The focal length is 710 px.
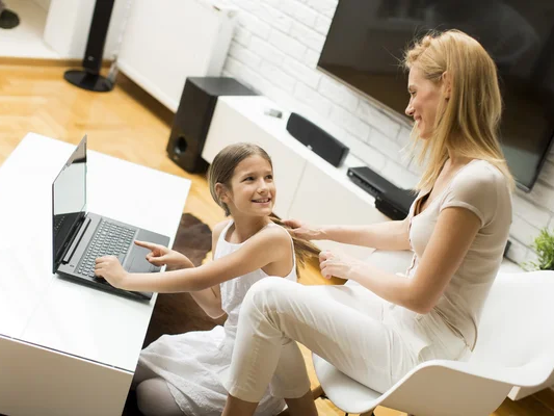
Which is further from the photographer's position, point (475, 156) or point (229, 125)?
point (229, 125)

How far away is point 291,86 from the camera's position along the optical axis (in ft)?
12.4

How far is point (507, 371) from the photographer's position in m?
1.49

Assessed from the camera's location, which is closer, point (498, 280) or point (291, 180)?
point (498, 280)

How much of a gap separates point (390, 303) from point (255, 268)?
357 millimetres

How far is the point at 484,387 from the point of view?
1.50 metres

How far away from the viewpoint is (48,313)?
66.6 inches

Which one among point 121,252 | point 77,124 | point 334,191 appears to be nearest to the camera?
point 121,252

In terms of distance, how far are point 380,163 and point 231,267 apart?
5.56 ft

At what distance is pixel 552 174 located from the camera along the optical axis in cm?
270

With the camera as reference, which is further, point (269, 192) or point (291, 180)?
point (291, 180)

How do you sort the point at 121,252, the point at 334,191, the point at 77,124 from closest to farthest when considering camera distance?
1. the point at 121,252
2. the point at 334,191
3. the point at 77,124

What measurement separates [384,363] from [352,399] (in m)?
0.11

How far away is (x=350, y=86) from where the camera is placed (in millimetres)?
3351

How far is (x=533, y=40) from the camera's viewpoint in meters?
2.63

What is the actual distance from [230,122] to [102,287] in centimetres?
191

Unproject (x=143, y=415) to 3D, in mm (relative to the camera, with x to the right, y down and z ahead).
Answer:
(-362, 565, 1938)

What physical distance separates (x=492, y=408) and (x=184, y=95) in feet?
8.65

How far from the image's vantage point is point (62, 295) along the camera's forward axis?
5.80 ft

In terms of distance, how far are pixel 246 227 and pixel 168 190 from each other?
702mm

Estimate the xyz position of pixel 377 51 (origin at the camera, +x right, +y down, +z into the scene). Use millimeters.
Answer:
(454, -705, 3226)

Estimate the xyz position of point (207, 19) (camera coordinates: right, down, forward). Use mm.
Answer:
(-382, -1035, 3910)

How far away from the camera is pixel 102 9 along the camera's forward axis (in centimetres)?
423
